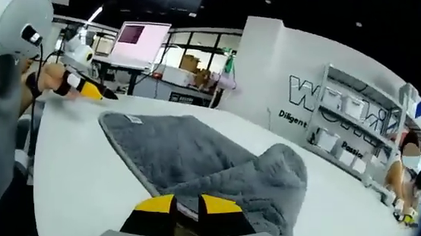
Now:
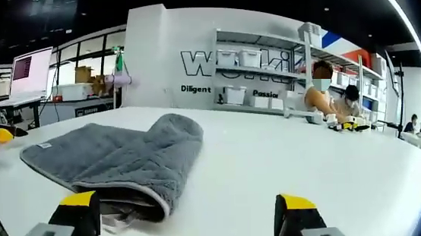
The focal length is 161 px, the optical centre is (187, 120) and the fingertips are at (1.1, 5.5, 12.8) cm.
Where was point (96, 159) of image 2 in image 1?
[197, 169]
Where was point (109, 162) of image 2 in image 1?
[217, 184]
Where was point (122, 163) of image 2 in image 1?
[234, 193]
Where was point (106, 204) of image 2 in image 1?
out of view
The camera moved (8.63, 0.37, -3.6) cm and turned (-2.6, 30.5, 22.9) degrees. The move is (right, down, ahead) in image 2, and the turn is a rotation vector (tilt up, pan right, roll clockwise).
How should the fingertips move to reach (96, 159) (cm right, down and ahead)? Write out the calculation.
In image 1: (197, 169)
Lens distortion: too large to triangulate
Depth ≈ 26.5 cm
Right of the camera ≈ -17.3 cm
Down from the camera ≈ 7.5 cm
Offset = (right, down, depth) − fingertips = (-17.3, 7.5, 26.5) − (1.1, 5.5, 12.8) = (-18.4, 2.0, 13.7) cm
If I closed now, would that point be between the fingertips? no
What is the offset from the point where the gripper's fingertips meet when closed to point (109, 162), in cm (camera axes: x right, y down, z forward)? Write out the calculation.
In image 1: (217, 184)
Lens distortion: too large to triangulate
Depth ≈ 22.3 cm
Right of the camera ≈ -12.1 cm
Down from the camera ≈ 6.6 cm
Offset = (right, down, depth) − fingertips = (-12.1, 6.6, 22.3) − (1.1, 5.5, 12.8) = (-13.2, 1.1, 9.5) cm
If I closed now, would that point be between the fingertips? no
